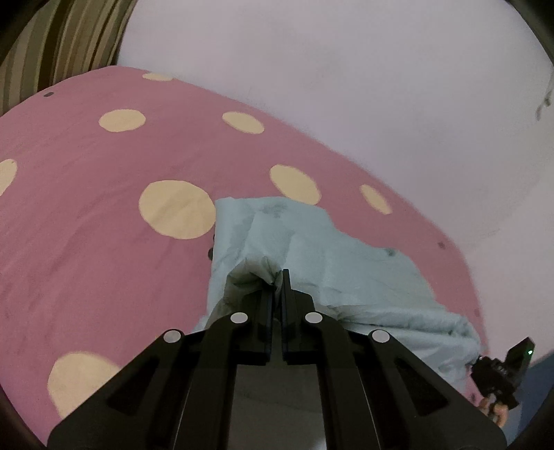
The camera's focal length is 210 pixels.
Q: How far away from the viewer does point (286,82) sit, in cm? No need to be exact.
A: 52 cm from the camera.
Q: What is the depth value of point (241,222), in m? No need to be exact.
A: The camera is 0.25 m from point (241,222).
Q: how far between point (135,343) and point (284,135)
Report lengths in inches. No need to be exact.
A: Just about 21 in.
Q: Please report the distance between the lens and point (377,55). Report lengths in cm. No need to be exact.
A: It's roughly 41 cm from the lens.
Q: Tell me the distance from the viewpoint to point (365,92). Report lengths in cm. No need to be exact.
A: I'd estimate 50 cm.
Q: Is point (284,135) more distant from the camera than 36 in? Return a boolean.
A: False
